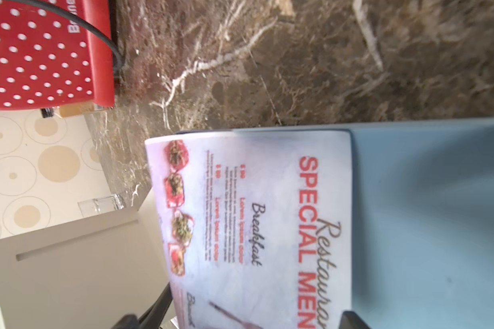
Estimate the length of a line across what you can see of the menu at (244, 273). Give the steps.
Real size ≈ 9.3 cm
Opposite edges: (169, 273), (350, 273)
Apparent size = 350 − 169 = 181 px
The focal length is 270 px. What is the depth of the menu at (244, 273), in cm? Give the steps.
Depth = focal length × real size / apparent size = 270 × 9.3 / 181 = 13.9 cm
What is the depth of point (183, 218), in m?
0.141
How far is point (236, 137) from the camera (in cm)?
12.9
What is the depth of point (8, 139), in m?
0.753
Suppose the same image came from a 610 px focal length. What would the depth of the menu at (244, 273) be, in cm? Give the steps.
Depth = focal length × real size / apparent size = 610 × 9.3 / 181 = 31.3 cm
